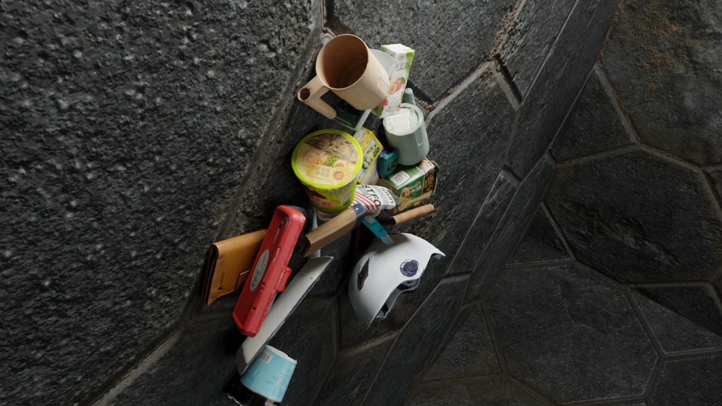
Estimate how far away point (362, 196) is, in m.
0.95
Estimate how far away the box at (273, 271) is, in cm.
81.9
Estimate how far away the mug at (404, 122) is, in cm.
104.5
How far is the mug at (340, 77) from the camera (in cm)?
78.8
